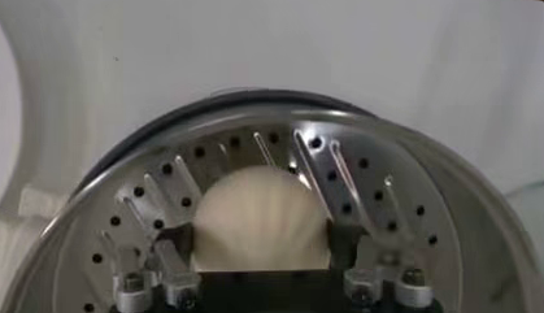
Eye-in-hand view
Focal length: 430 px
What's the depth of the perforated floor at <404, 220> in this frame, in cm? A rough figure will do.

30

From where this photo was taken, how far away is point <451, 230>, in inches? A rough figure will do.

12

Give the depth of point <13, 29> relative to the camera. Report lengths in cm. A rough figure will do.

36

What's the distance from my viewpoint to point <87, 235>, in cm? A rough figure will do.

26

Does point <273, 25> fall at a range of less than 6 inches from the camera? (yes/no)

no

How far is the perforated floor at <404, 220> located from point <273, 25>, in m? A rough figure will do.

0.21

